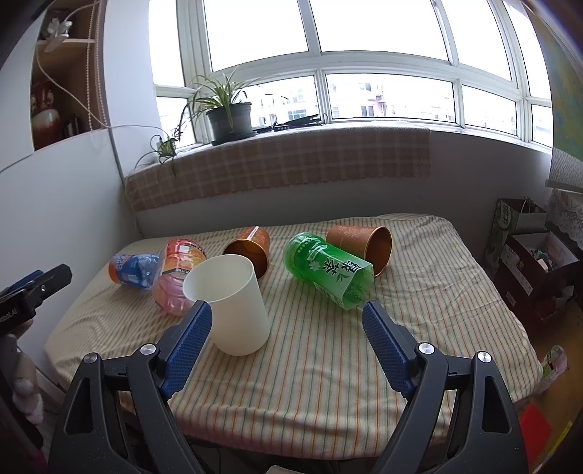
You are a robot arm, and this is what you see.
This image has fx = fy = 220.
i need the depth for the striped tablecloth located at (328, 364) 8.0 in
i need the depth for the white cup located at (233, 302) 7.4 in
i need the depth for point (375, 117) 42.5 in
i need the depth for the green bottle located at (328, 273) 10.2 in
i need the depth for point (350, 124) 20.2 in
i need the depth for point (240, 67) 38.8 in
